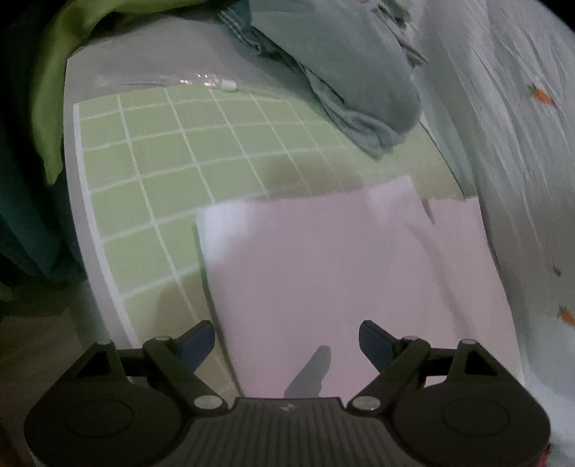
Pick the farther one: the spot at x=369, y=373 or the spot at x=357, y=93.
spot at x=357, y=93
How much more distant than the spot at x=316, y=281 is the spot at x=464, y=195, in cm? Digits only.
30.2
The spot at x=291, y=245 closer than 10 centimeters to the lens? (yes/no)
no
